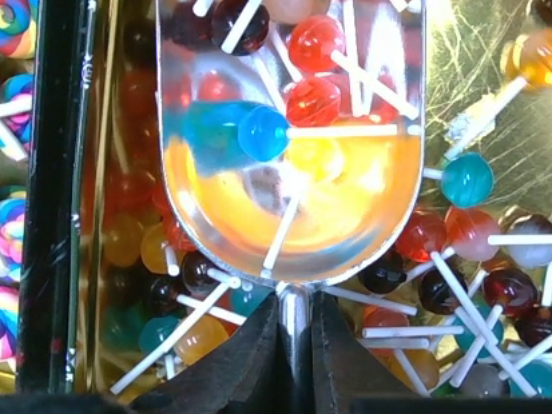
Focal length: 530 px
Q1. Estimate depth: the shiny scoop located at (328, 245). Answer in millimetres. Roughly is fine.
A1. 117

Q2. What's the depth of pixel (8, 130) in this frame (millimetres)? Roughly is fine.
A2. 165

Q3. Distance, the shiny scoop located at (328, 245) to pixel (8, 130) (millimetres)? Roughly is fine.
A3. 108

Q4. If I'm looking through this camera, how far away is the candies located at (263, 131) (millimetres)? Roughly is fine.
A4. 123

